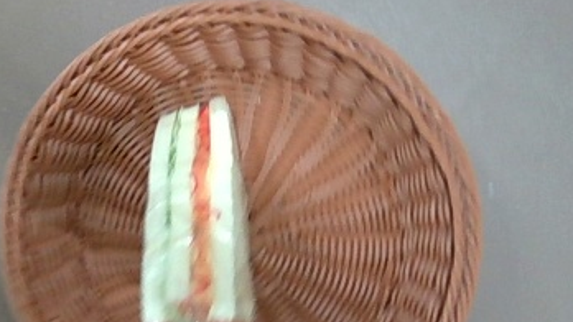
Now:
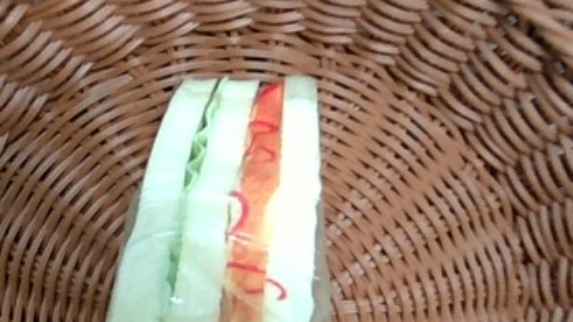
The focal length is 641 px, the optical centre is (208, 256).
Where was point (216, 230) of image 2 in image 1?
[185, 196]
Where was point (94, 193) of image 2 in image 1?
[136, 186]
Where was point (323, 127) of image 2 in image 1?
[244, 115]
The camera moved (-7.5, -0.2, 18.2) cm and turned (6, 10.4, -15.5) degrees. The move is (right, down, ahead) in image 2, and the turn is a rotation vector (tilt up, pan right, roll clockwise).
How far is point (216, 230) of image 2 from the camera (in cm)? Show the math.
In image 1: (185, 196)
Lens distortion: small
Corrected for the turn = (185, 196) rotated by (-6, -10.4, 15.5) degrees = (76, 242)
Parallax in x = 76 - 216 = -140 px
Pixels from centre = 76 - 208 = -132 px
Depth = (focal length · move right - pixels from centre · move ahead) / parallax = (641 · (-7.5) - (-132) · 18.2) / (-140) = (-4807.5 - (-2402.4)) / (-140) = -2405.1 / (-140) = 17.2 cm
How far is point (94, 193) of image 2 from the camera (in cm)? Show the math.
In image 1: (136, 186)
Lens distortion: small
Corrected for the turn = (136, 186) rotated by (-6, -10.4, 15.5) degrees = (30, 218)
Parallax in x = 30 - 94 = -64 px
Pixels from centre = 30 - 208 = -178 px
Depth = (focal length · move right - pixels from centre · move ahead) / parallax = (641 · (-7.5) - (-178) · 18.2) / (-64) = (-4807.5 - (-3239.6)) / (-64) = -1567.9 / (-64) = 24.5 cm
